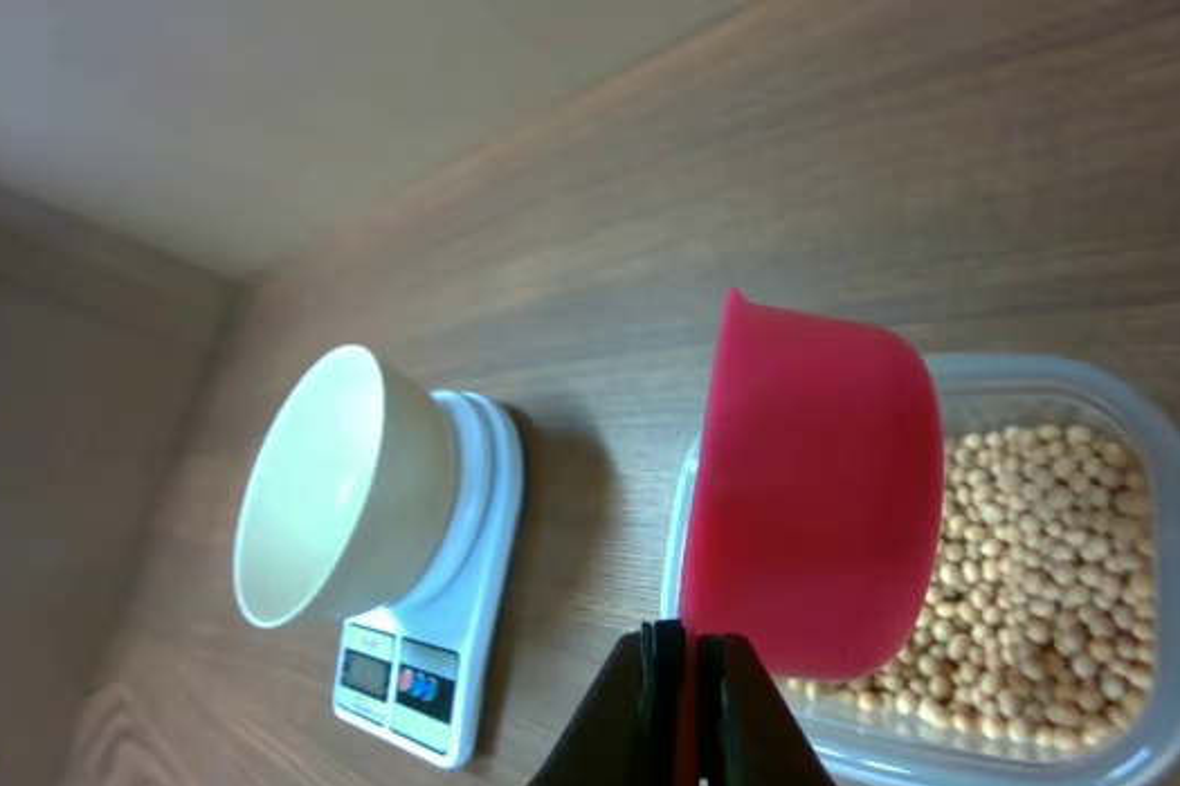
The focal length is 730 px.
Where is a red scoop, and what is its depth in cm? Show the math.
Position in the image: (821, 450)
Endpoints: (699, 474), (937, 508)
Size in the image = sqrt((937 - 699)^2 + (508 - 474)^2) = 240 px
Real size: about 4.9 cm
Depth = focal length * real size / size in the image = 730 * 4.9 / 240 = 14.9 cm
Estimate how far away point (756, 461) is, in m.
0.139
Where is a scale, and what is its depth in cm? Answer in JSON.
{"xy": [416, 643], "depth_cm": 44.0}
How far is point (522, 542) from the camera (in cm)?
44.1
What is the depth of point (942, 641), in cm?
22.3
